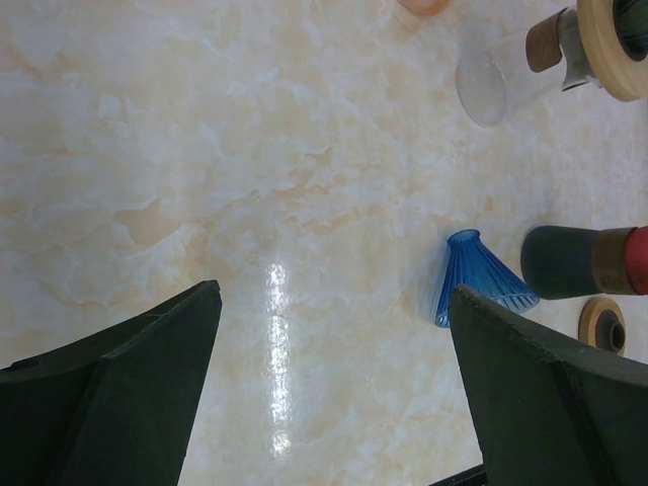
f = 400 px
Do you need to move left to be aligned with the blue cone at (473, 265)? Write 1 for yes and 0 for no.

0

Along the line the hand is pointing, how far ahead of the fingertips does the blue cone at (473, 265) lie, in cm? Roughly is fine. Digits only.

14

